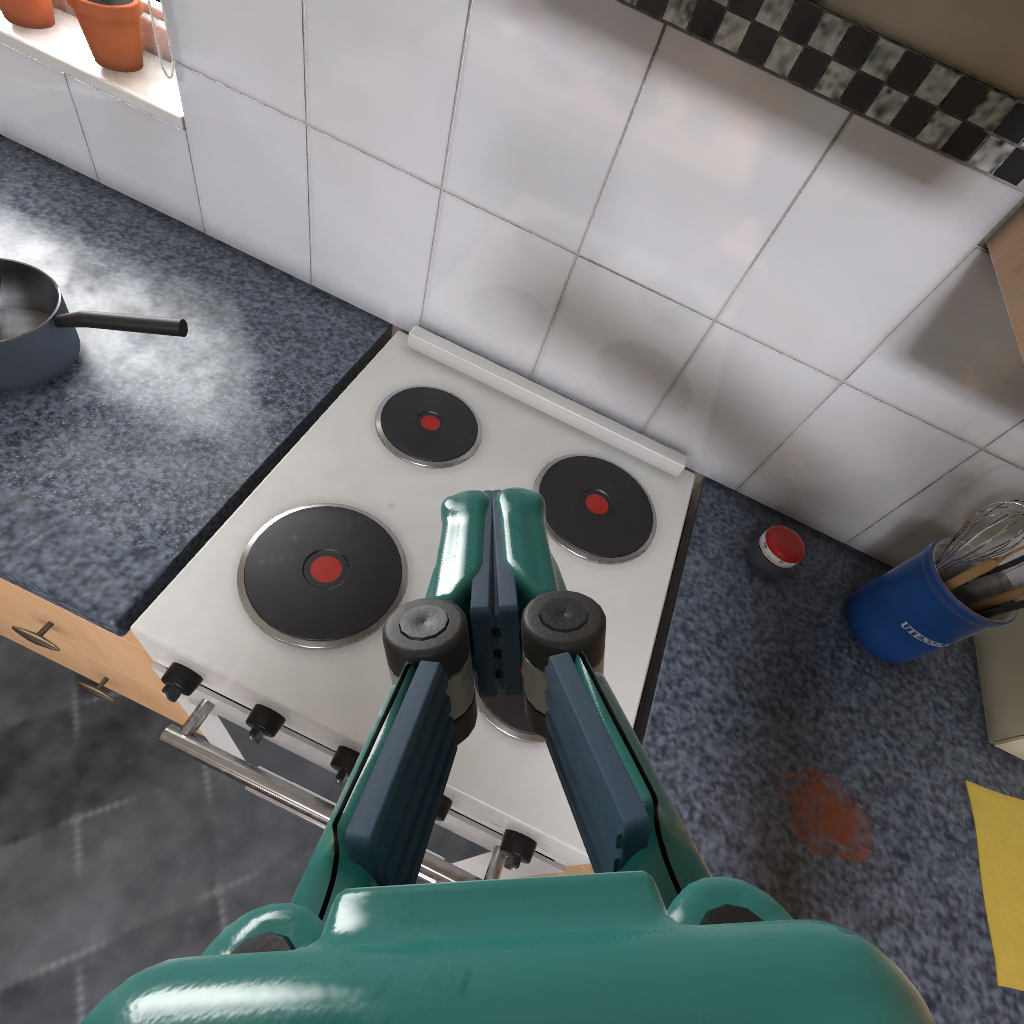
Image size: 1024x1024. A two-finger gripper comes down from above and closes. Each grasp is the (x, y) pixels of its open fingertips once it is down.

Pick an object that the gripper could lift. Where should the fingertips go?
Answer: [[755, 531], [795, 573]]

